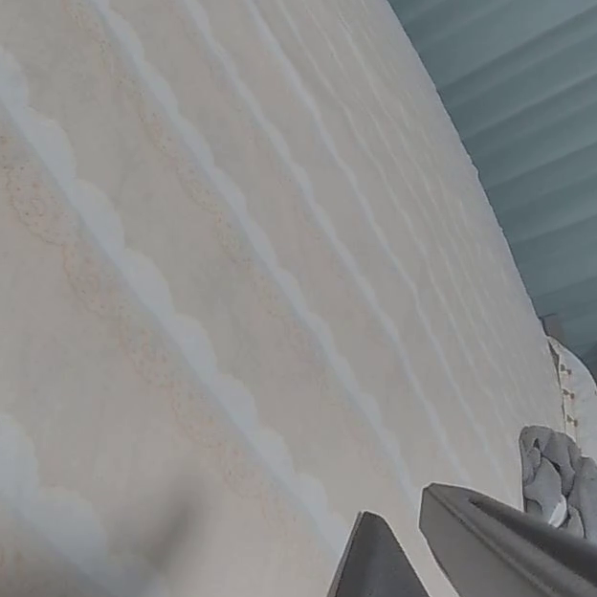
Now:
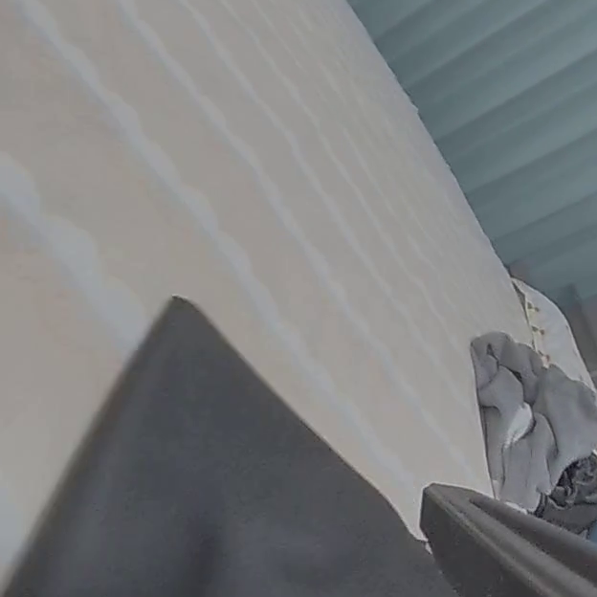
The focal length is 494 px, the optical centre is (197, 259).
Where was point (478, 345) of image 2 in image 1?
[526, 438]
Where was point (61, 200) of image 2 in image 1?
[301, 460]
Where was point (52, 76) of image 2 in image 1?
[279, 326]
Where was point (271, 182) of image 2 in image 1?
[403, 352]
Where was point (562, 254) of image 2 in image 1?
[593, 313]
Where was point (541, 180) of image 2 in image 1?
[581, 241]
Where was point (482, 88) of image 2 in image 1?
[534, 149]
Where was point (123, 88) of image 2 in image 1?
[319, 309]
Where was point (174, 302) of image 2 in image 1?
[367, 520]
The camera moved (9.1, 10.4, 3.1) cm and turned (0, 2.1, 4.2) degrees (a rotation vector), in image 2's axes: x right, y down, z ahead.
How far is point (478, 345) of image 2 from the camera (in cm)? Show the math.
Match in image 1: (526, 438)
Lens distortion: too large to triangulate
Depth by eye ≈ 54.7 cm
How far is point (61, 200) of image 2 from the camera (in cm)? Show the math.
Match in image 1: (301, 460)
Lens distortion: too large to triangulate
Depth by eye ≈ 17.1 cm
